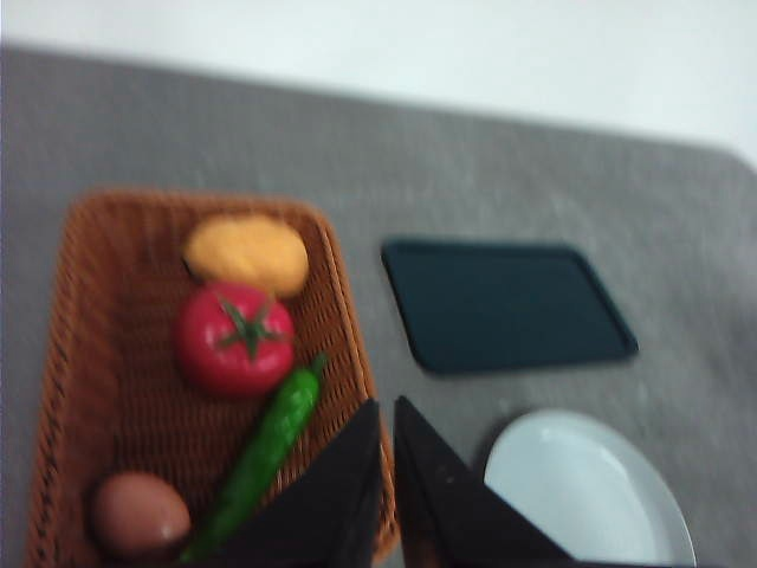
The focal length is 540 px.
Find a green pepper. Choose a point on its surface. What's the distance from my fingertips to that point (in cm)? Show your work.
Where the fingertips would meet: at (391, 413), depth ≈ 12.3 cm
Green pepper: at (292, 405), depth ≈ 37.0 cm
Ahead = object depth − fingertip depth = 37.0 − 12.3 = 24.7 cm
Right of the fingertips ≈ -6.6 cm
Down from the fingertips ≈ 5.4 cm
Distance = √(ahead² + right² + down²) = √(24.7² + (-6.6)² + 5.4²) = 26.1 cm
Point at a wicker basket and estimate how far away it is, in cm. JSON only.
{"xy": [120, 408], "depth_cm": 36.4}
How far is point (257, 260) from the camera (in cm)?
40.8
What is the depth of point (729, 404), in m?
0.588
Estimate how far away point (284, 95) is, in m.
0.676
